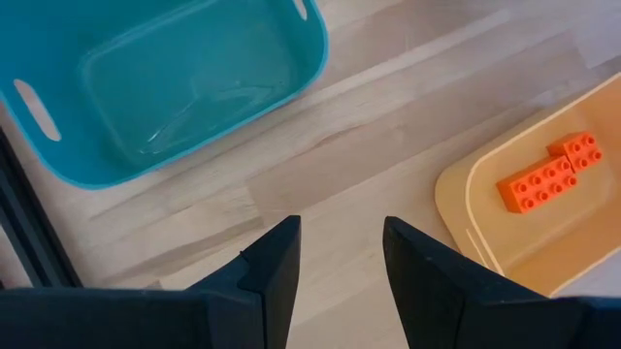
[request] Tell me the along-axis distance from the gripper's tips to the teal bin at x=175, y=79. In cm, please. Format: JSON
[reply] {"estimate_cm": 20.3}
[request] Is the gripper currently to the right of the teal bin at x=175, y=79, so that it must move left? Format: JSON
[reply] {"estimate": true}
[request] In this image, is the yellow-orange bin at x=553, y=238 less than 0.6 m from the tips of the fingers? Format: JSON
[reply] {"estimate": true}
